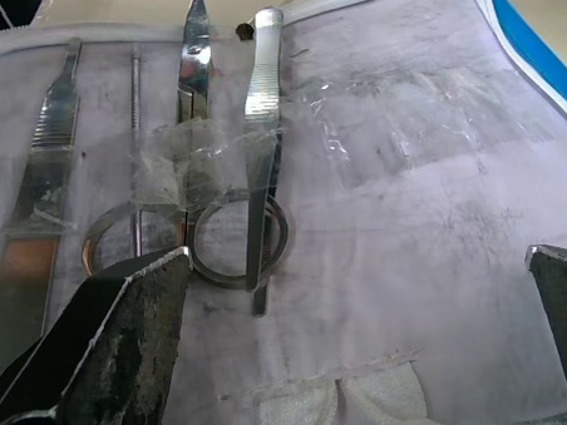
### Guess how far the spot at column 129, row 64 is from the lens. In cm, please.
15.2cm

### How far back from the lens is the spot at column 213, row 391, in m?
0.085m

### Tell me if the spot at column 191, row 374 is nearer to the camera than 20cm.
Yes

